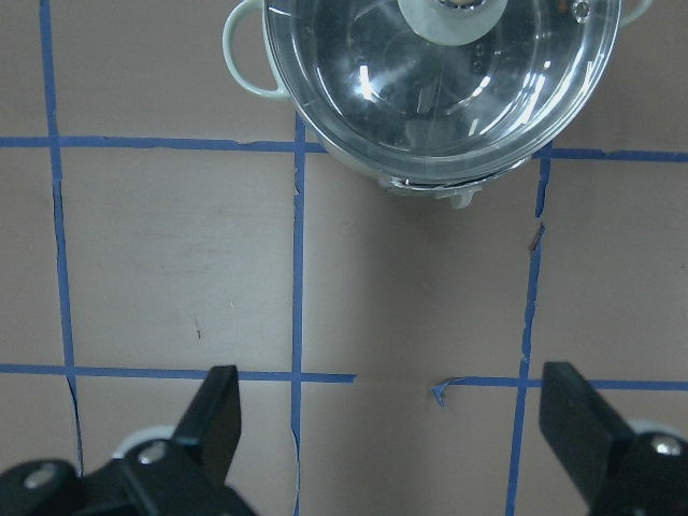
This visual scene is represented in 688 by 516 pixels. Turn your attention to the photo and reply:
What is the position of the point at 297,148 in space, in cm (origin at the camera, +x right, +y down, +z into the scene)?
(-5.4, -10.5, 49.2)

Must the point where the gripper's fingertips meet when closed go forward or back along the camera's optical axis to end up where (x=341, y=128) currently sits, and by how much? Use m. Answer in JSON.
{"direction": "forward", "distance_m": 0.199}

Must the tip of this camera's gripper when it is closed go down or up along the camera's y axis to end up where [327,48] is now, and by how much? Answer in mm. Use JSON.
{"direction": "up", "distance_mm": 214}

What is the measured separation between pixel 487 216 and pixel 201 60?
315 millimetres

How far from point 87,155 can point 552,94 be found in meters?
0.425

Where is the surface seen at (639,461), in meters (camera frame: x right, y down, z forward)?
(0.055, 0.039, 0.096)

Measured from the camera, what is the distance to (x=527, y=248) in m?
0.509

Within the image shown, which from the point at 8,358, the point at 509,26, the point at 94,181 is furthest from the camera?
the point at 8,358

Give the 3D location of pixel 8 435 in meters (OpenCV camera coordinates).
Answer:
(-0.378, 0.197, 0.548)

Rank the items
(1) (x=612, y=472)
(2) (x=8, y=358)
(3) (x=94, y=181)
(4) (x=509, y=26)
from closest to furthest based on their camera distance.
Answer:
(1) (x=612, y=472) → (4) (x=509, y=26) → (3) (x=94, y=181) → (2) (x=8, y=358)

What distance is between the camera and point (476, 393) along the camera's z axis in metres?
0.538

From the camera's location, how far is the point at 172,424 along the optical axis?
54.5cm

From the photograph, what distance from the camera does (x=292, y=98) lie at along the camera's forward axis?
1.156 ft

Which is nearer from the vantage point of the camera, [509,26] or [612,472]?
[612,472]

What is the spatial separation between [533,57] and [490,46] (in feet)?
0.156

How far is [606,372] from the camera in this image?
53.3cm

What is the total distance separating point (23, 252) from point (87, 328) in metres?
0.100

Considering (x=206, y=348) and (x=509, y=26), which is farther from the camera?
(x=206, y=348)

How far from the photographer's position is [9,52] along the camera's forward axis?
47.5 centimetres

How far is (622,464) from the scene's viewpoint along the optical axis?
3.97 inches

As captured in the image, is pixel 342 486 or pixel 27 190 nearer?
pixel 27 190

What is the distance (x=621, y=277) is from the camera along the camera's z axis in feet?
1.686

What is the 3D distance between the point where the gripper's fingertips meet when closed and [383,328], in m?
0.368

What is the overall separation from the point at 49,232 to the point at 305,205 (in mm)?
261

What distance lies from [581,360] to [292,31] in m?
0.429

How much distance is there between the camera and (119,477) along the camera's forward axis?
93mm

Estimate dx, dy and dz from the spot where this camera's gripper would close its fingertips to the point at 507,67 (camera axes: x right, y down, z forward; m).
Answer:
(0.119, -0.197, 0.262)
